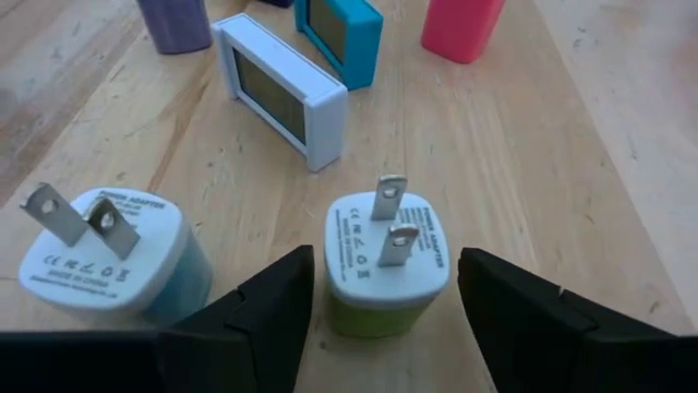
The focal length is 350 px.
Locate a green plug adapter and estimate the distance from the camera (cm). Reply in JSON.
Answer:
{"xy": [385, 262], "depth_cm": 8.3}

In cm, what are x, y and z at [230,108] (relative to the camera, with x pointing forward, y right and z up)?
(15.9, -5.4, 4.1)

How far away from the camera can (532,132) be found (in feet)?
0.541

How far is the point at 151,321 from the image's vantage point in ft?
0.286

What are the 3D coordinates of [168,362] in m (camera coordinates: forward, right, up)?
(0.037, -0.019, -0.017)

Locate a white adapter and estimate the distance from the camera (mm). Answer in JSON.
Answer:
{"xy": [104, 257], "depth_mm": 79}

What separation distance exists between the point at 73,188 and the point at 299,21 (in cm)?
13.5

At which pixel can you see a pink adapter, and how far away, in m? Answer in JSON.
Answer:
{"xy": [464, 27], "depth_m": 0.178}

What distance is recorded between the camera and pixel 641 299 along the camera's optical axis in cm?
11.9

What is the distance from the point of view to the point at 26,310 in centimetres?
10.2

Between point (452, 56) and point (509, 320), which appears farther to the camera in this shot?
point (452, 56)

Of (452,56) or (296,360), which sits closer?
(296,360)

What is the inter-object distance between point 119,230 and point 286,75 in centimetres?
7.2

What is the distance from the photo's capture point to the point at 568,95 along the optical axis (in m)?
0.184

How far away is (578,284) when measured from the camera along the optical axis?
121 mm

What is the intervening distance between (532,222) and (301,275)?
9.6 cm

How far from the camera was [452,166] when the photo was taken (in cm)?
14.8

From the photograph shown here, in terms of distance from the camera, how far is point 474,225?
132mm

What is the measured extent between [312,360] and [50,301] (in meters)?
0.064

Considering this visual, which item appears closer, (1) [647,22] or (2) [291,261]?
(2) [291,261]
